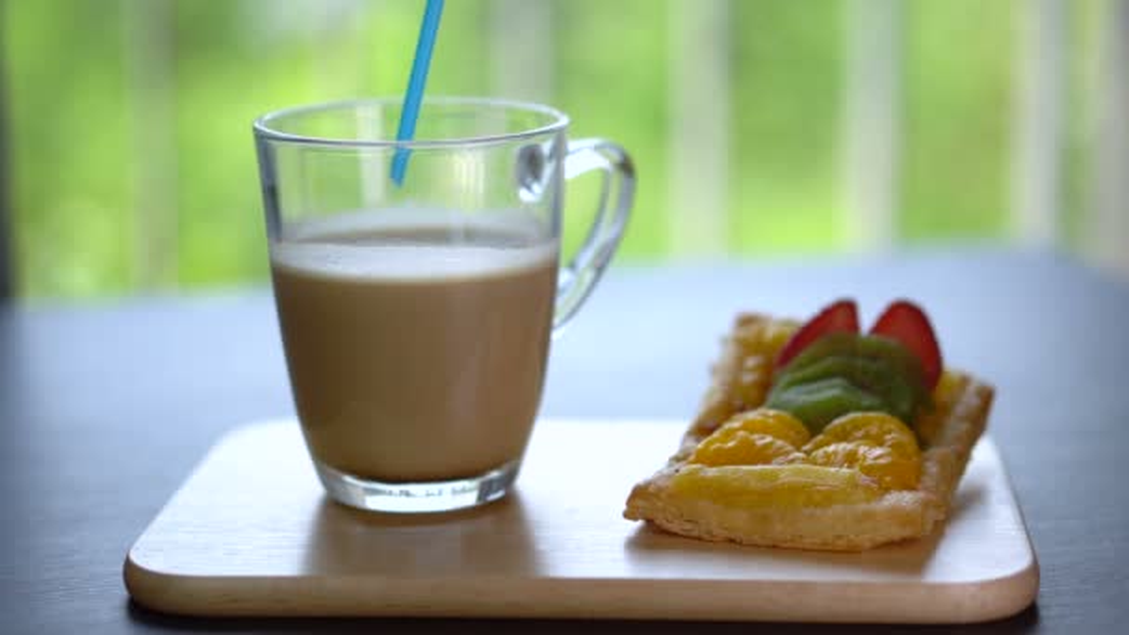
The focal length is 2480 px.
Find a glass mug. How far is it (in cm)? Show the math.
Pixel: (426, 285)
Endpoints: (396, 511), (452, 99)
Size in pixels = sqrt((452 - 396)^2 + (511 - 99)^2) = 416 px
Real size: about 11.2 cm
Distance = focal length * real size / size in pixels = 2480 * 11.2 / 416 = 66.8 cm
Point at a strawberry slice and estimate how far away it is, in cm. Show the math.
Pixel: (912, 336)
Endpoints: (890, 305), (940, 377)
Size in pixels = sqrt((940 - 890)^2 + (377 - 305)^2) = 88 px
Real size: about 2.6 cm
Distance = focal length * real size / size in pixels = 2480 * 2.6 / 88 = 73.3 cm
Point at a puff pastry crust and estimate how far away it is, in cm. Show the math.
Pixel: (814, 522)
Endpoints: (635, 485), (966, 459)
Size in pixels = sqrt((966 - 635)^2 + (485 - 459)^2) = 332 px
Real size: about 8.6 cm
Distance = focal length * real size / size in pixels = 2480 * 8.6 / 332 = 64.2 cm
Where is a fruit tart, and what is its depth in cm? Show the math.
Pixel: (821, 435)
Endpoints: (628, 502), (985, 383)
Size in pixels = sqrt((985 - 628)^2 + (502 - 383)^2) = 376 px
Real size: about 10.2 cm
Distance = focal length * real size / size in pixels = 2480 * 10.2 / 376 = 67.3 cm
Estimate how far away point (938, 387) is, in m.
0.731
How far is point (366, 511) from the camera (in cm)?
68.0
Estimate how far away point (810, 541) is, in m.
0.632
